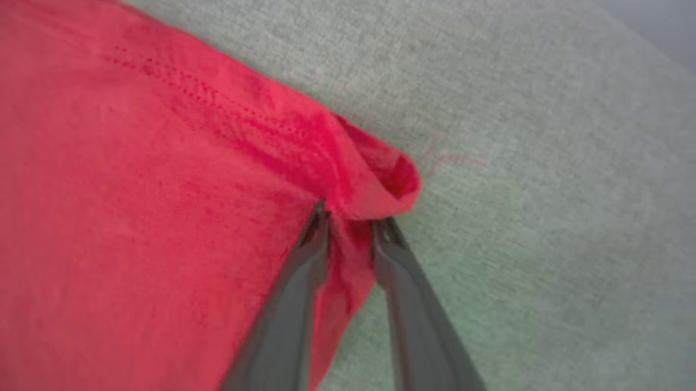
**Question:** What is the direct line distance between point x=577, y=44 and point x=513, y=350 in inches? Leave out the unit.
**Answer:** 5.2

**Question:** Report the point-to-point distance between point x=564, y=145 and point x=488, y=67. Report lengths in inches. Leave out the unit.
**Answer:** 1.7

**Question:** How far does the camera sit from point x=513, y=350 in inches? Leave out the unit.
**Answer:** 4.6

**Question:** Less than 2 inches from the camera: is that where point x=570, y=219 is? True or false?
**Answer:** False

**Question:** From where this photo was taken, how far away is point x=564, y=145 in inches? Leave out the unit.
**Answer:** 4.1

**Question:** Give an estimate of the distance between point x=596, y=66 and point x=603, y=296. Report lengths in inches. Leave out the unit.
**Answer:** 3.9

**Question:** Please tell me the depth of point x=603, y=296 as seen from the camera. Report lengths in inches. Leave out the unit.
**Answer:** 4.5

